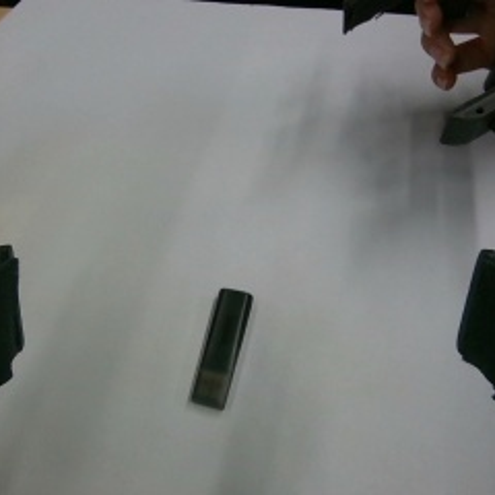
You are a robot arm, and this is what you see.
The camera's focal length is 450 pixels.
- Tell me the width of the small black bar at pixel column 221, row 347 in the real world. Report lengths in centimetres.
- 1.6 centimetres
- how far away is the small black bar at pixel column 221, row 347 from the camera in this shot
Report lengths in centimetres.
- 21.8 centimetres
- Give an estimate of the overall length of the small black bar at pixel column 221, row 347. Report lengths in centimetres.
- 6.0 centimetres
